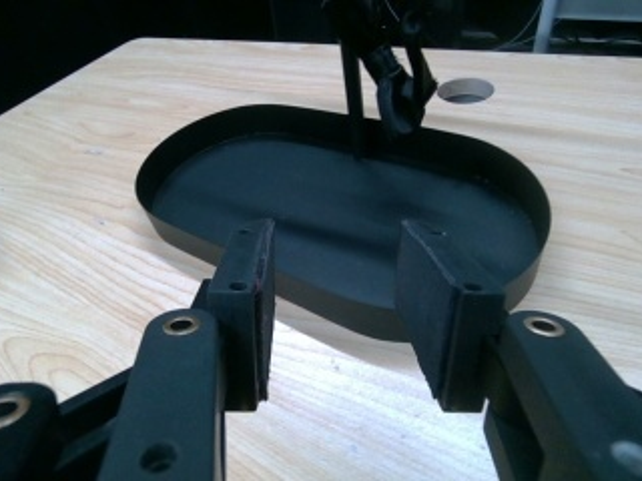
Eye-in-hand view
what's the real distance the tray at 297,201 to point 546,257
16.5 cm.
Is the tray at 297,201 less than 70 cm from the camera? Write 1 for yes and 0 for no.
1
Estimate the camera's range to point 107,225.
34.1 cm.
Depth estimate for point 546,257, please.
25.6 cm.
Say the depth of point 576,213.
27.7 cm.
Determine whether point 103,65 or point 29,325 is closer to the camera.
Point 29,325.
